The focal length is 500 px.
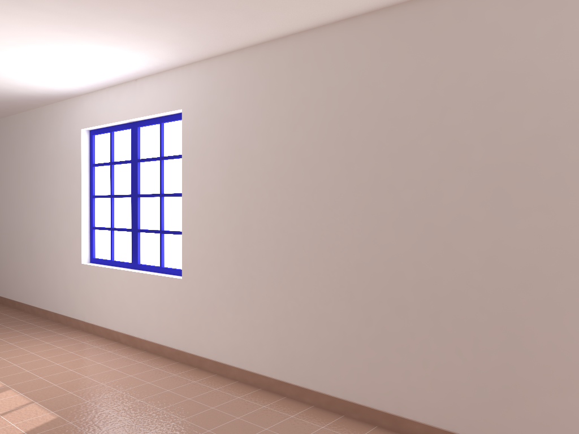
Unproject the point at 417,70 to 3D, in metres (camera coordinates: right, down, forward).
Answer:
(0.72, -0.83, 2.84)

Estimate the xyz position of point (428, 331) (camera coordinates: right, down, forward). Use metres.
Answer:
(0.78, 0.65, 2.81)

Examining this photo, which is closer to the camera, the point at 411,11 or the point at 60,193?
the point at 411,11

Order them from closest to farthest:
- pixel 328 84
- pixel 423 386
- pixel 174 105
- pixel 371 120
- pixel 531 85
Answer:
pixel 531 85 < pixel 423 386 < pixel 371 120 < pixel 328 84 < pixel 174 105

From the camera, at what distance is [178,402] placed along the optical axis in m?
3.38

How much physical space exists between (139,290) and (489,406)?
10.5 ft

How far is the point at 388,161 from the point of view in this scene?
2.96 metres

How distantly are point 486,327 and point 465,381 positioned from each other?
0.33 m

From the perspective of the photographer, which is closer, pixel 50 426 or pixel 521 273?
pixel 521 273

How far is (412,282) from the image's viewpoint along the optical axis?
9.42 ft

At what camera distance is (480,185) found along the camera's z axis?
262 centimetres

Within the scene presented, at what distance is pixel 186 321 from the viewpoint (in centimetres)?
421

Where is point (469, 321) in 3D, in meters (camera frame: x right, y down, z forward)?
(0.95, 0.56, 2.66)

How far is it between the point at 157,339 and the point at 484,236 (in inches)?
120

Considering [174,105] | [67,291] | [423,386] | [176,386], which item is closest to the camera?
[423,386]

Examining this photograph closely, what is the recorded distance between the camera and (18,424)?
9.94 ft

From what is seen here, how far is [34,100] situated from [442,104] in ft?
15.3

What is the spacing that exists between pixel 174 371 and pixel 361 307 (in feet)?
5.85

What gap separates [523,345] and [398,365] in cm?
72

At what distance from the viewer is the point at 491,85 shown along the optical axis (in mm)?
2574

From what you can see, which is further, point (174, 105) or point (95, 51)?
point (174, 105)

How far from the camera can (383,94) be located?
2981mm

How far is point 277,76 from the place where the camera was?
3521 mm
